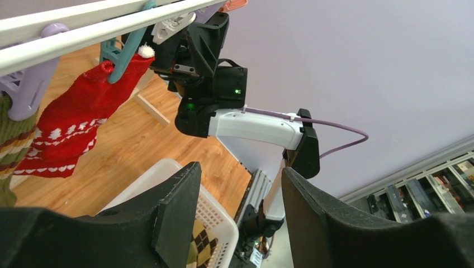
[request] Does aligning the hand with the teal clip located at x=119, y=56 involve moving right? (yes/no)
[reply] no
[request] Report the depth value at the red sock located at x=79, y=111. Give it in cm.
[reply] 21.0 centimetres.
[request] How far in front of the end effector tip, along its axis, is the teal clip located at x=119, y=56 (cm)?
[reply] About 8.2 centimetres.
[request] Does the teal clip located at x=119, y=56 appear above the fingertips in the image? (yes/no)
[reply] Yes.
